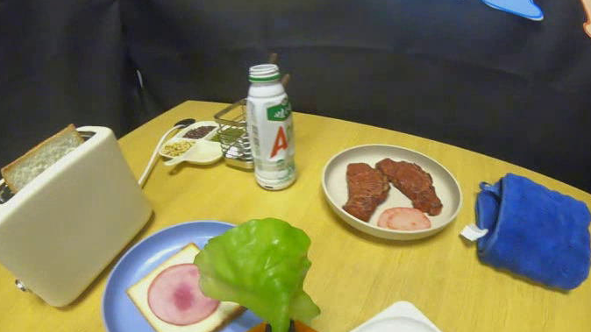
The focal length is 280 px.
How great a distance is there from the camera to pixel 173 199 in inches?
16.61

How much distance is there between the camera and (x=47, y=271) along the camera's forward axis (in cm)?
19.3

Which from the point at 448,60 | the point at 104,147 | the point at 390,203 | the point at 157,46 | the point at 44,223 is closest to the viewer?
the point at 44,223

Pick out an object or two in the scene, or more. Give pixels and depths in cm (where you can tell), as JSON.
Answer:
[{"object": "small seasoning dish", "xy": [191, 145], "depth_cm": 53.0}, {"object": "blue plate", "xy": [130, 280], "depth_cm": 25.6}, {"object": "white bottle", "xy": [271, 129], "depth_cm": 36.1}, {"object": "bread slice", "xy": [42, 155]}, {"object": "green lettuce leaf", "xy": [257, 264]}, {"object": "beige plate", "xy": [393, 192], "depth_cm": 39.4}]

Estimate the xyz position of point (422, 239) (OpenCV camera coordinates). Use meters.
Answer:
(0.160, 0.100, 0.317)

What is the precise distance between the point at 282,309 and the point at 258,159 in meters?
0.288

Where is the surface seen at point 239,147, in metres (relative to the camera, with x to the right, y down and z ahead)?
(-0.092, -0.037, 0.466)

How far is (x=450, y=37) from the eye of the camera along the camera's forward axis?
461mm

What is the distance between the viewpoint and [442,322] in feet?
0.691

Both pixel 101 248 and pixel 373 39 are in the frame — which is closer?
pixel 101 248

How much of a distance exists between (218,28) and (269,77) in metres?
0.457

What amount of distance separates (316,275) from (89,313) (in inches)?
11.35

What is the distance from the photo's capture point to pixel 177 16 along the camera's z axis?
64.2 centimetres

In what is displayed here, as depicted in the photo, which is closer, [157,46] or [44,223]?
[44,223]

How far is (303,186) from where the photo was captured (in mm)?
433

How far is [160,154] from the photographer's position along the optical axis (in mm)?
515

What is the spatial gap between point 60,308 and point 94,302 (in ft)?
0.217

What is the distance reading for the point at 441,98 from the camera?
0.549 m
